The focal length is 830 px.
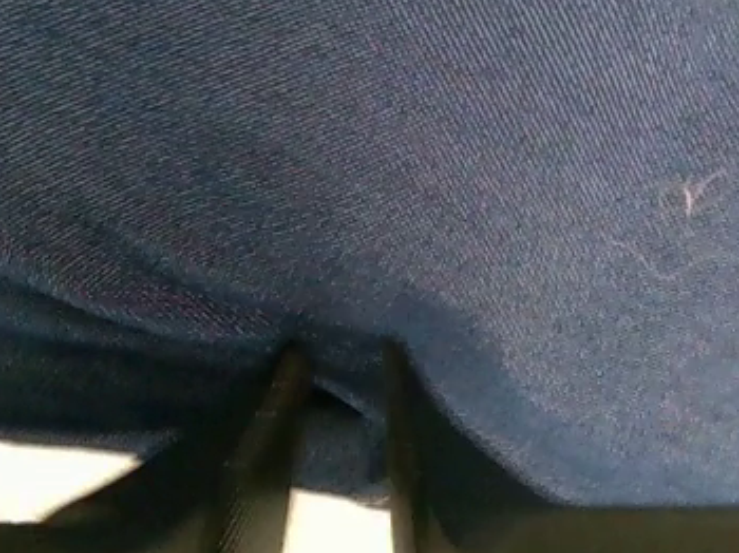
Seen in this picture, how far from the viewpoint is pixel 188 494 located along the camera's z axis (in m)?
0.08

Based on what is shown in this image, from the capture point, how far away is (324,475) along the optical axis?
169mm

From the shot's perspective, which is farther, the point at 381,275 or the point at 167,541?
the point at 381,275

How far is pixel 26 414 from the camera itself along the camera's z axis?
0.474ft

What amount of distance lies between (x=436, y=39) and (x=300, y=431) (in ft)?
0.23

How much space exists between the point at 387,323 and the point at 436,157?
0.104 feet

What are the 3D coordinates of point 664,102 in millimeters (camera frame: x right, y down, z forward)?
(49, -29, 138)

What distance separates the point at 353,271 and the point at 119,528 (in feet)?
0.25

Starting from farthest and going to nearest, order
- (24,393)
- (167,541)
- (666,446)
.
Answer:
(666,446) → (24,393) → (167,541)

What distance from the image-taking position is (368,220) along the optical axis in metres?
0.14

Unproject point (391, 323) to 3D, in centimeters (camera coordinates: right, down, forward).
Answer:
(0.4, 0.8, 14.7)

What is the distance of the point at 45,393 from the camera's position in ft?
0.47

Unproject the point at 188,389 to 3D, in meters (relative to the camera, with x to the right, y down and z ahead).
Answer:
(-0.032, 0.020, 0.148)

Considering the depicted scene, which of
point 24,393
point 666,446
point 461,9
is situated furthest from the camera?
point 666,446

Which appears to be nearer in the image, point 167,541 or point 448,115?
point 167,541

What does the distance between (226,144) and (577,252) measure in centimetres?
6.6

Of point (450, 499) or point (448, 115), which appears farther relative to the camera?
point (448, 115)

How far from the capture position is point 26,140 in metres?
0.12

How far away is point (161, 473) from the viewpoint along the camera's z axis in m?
0.09

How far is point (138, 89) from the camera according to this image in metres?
0.12

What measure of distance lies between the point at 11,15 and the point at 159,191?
0.03 m

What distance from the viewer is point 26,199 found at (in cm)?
12.1

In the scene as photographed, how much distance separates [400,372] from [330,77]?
0.05m
